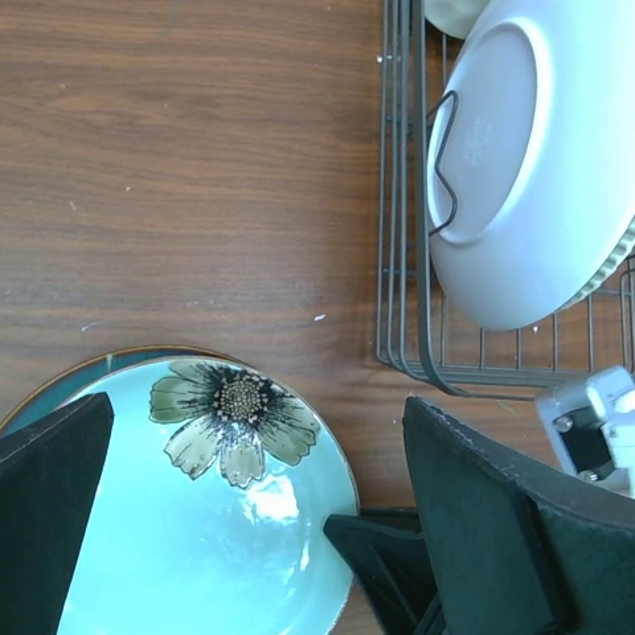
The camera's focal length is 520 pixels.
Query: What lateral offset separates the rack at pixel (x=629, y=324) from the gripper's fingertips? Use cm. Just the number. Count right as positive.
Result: 29.2
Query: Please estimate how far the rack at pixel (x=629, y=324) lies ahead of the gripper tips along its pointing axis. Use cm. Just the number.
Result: 19.3
